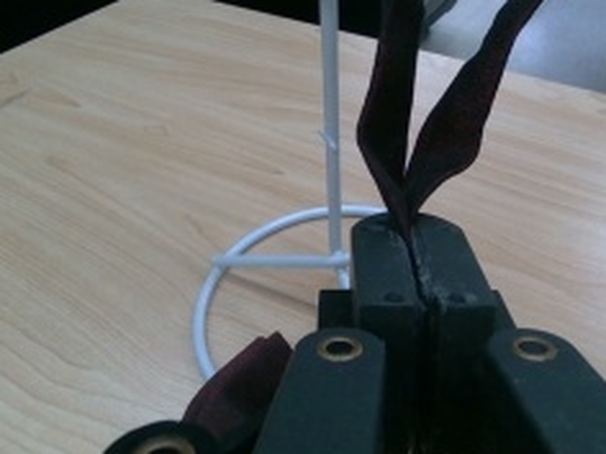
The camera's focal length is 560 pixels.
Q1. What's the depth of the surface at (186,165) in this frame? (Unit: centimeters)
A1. 35.2

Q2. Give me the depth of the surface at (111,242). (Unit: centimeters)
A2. 30.7

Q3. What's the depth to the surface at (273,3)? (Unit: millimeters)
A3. 1457

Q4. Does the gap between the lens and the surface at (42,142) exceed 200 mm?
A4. Yes.

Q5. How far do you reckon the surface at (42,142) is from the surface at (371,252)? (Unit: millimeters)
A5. 348

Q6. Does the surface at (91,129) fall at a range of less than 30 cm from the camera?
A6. No.

